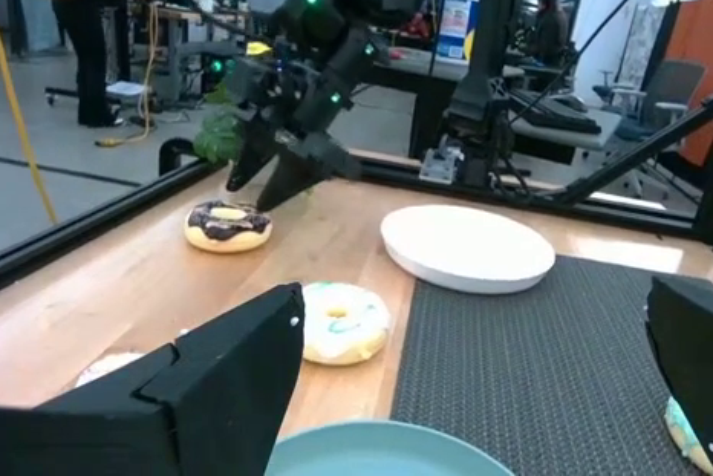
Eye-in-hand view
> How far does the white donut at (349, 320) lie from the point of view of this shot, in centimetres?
about 38.0 cm
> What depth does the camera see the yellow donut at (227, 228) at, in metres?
about 0.483 m
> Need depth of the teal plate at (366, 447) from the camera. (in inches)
about 11.1 in
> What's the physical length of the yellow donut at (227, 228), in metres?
about 0.081 m
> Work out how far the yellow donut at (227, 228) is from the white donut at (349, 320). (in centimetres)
about 18.3 cm
